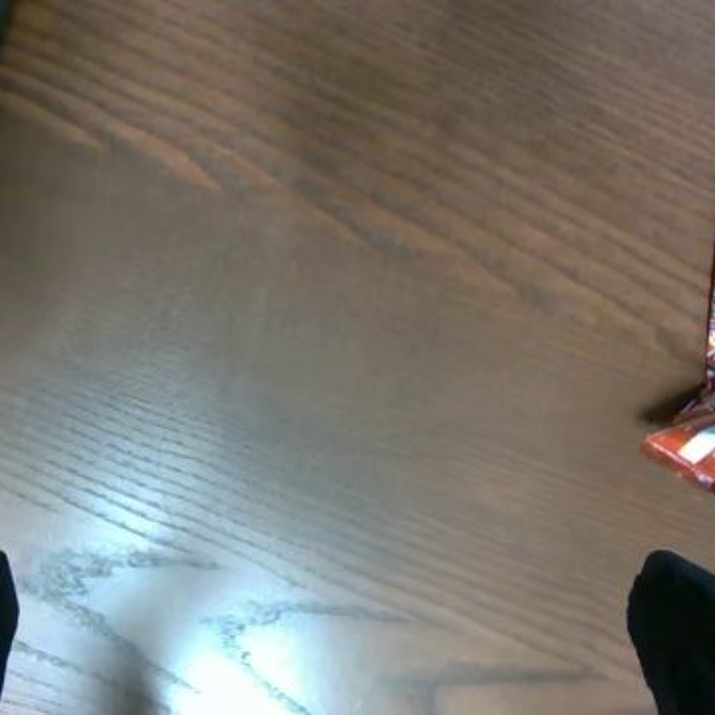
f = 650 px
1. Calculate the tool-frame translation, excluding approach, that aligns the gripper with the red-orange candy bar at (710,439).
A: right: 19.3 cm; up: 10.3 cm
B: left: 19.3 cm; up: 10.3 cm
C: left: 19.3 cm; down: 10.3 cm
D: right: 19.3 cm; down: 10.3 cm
D
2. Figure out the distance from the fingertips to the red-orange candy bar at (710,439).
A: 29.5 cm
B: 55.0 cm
A
